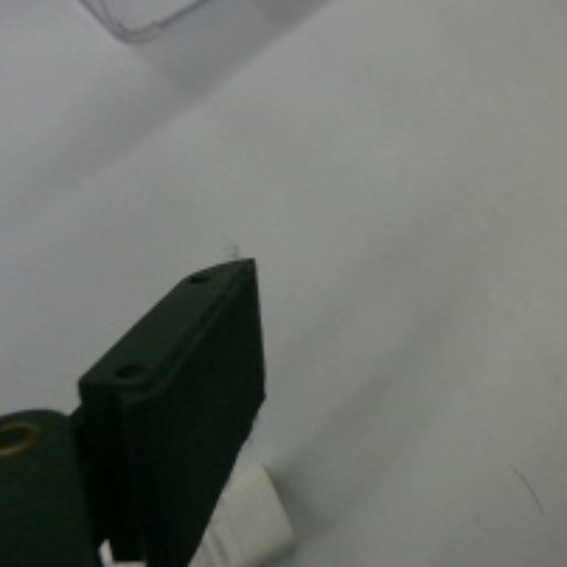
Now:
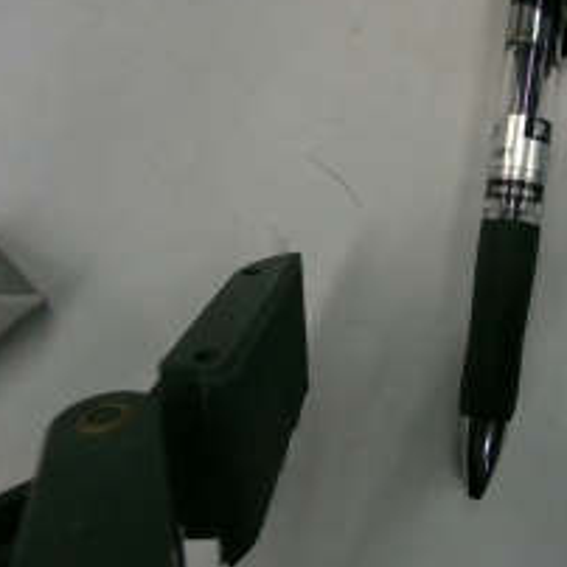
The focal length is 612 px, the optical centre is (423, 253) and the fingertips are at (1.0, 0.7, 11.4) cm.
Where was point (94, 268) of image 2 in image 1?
[341, 520]
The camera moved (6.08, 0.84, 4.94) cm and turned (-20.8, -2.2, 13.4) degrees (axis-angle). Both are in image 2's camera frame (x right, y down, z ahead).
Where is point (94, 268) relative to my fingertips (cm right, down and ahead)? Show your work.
Same point in image 1: (341, 520)
Lens distortion: small
Corrected for the turn = (341, 520) rotated by (20.8, 2.2, -13.4) degrees = (405, 292)
Parallax in x = 405 - 94 = 311 px
Pixels from centre = 405 - 423 = -18 px
Depth = (focal length * move right - pixels from centre * move ahead) / parallax = (612 * 6.08 - (-18) * 4.94) / 311 = (3720.96 - (-88.92)) / 311 = 3809.88 / 311 = 12.3 cm
Right of the camera = (x - centre x) * depth / focal length = (94 - 423) * 12.3 / 612 = -6.6 cm
Down from the camera = (y - centre y) * depth / focal length = (268 - 253) * 12.3 / 612 = 0.3 cm
Offset = (right, down, depth) - fingertips = (-6.6, 0.3, 12.3) - (1.0, 0.7, 11.4) = (-7.6, -0.4, 0.9) cm
Would closing now pinch that exact spot? no
